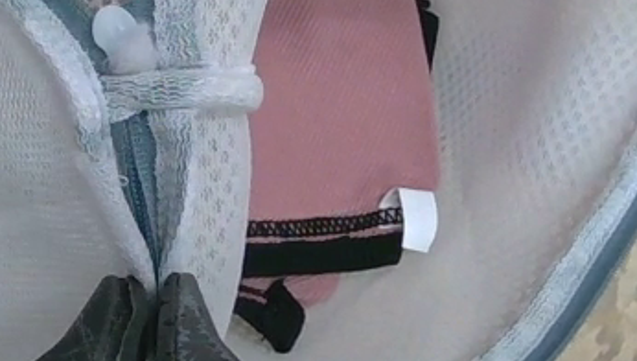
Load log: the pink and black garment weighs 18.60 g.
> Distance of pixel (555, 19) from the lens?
23.2 cm
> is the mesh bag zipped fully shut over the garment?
No, the bag is open and the garment is showing.
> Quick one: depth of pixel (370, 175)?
25.1 cm
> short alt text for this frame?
Gripper at an open laundry bag with clothing inside
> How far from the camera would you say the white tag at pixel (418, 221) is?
25.6 cm
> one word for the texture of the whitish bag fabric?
Mesh
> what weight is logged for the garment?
18.60 g
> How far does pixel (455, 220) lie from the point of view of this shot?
25.4 cm
